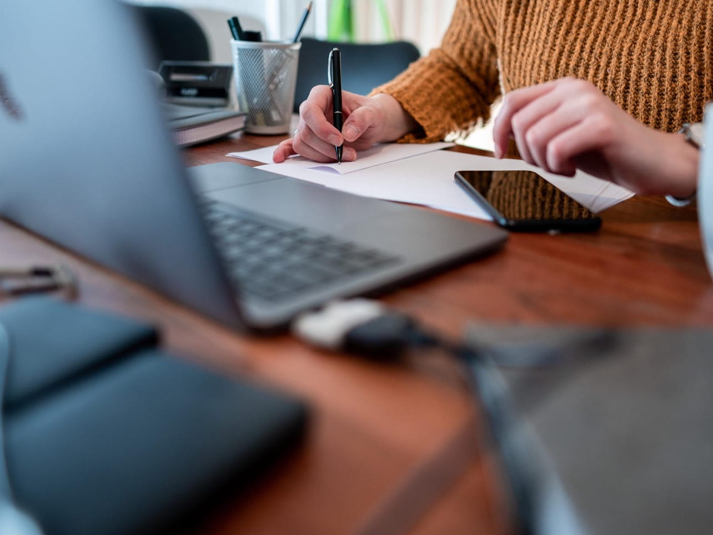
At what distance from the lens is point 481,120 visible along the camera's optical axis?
1127 mm

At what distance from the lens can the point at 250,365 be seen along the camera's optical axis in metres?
0.30

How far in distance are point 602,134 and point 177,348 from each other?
40 cm

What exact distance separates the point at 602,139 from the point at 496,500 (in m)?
0.39

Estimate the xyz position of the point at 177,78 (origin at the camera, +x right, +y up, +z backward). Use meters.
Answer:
(-0.32, 0.34, -1.09)

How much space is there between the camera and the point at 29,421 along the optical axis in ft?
0.76

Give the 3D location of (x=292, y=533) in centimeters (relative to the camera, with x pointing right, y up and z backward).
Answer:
(-2, -9, -20)

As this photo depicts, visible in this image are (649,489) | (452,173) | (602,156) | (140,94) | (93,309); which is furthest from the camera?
(452,173)

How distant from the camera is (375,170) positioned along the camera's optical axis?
717 millimetres

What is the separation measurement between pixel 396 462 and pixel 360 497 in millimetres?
24

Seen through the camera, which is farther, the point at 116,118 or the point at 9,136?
the point at 9,136

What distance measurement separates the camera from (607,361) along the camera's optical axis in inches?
11.2

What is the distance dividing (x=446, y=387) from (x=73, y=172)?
0.24 m

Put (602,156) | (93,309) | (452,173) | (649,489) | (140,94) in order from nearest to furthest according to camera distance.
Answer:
(649,489), (140,94), (93,309), (602,156), (452,173)

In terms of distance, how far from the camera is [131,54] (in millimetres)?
247

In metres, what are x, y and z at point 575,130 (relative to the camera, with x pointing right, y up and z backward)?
(0.19, 0.12, -0.53)

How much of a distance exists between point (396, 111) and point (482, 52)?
305 millimetres

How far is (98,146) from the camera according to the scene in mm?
304

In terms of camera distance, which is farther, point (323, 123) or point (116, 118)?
point (323, 123)

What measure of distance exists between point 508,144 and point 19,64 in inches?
17.8

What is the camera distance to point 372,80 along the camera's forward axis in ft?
4.97

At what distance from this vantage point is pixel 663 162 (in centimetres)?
53

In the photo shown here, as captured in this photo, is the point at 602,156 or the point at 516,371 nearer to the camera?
the point at 516,371
